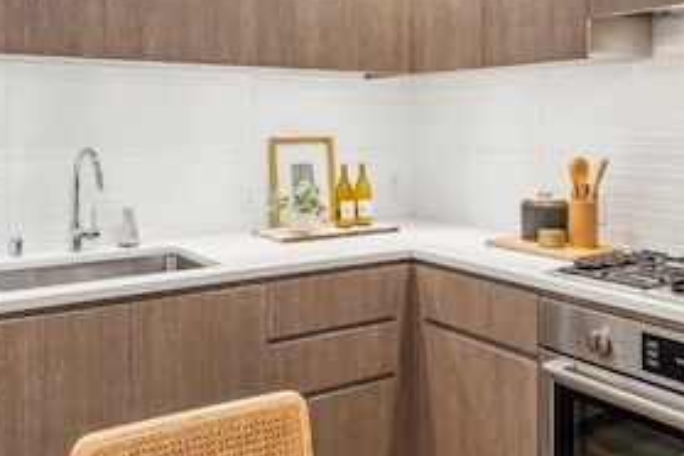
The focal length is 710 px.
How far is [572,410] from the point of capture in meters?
2.28

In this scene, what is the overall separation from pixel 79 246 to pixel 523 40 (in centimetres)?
181

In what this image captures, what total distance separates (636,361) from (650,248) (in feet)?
2.56

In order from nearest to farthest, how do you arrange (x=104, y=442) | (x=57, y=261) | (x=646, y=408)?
(x=104, y=442) < (x=646, y=408) < (x=57, y=261)

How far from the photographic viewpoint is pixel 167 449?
49.4 inches

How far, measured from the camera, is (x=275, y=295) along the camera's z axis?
2.42m

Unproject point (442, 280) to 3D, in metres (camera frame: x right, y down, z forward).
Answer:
(0.34, 0.17, 2.62)

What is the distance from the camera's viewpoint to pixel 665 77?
8.49 feet

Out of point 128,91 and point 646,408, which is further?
point 128,91

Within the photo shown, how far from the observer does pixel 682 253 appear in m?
2.64

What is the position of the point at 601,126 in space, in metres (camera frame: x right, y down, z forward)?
(0.97, -0.40, 2.81)

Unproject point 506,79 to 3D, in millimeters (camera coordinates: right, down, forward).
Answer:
(702, -658, 3136)

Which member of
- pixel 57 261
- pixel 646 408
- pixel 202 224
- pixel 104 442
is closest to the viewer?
pixel 104 442

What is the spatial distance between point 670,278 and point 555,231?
572mm

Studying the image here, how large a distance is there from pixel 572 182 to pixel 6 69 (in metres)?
2.13

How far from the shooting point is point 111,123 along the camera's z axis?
8.67 ft

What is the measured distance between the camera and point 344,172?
126 inches

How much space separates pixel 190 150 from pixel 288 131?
497mm

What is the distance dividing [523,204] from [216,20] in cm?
136

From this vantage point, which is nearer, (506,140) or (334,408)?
(334,408)

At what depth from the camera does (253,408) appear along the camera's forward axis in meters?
1.36

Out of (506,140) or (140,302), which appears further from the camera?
(506,140)

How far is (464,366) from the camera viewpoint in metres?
2.57
